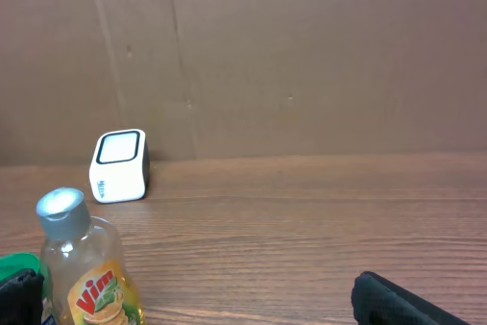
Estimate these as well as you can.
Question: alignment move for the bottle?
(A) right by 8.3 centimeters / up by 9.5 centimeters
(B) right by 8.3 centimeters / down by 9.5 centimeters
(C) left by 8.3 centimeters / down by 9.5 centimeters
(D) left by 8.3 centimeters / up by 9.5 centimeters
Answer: (C) left by 8.3 centimeters / down by 9.5 centimeters

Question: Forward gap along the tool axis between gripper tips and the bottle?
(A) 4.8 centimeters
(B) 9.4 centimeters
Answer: (B) 9.4 centimeters

